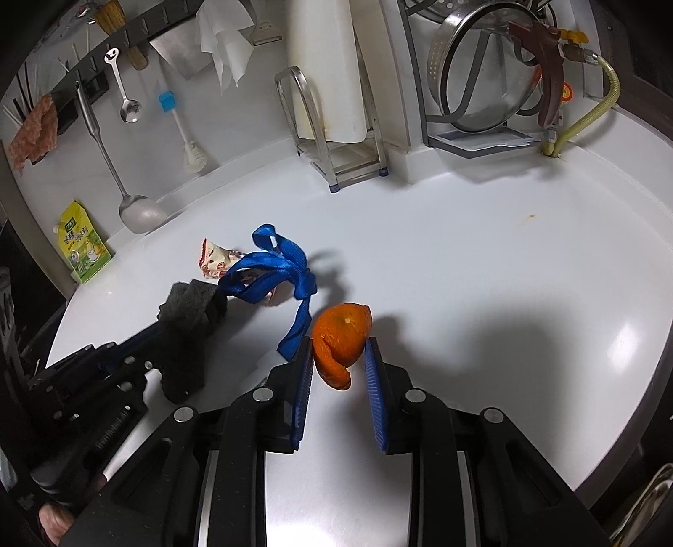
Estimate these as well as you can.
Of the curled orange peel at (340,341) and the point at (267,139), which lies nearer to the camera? The curled orange peel at (340,341).
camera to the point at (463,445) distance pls 6.3 centimetres.
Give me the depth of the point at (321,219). 27.4 centimetres.
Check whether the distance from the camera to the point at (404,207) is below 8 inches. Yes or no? No.
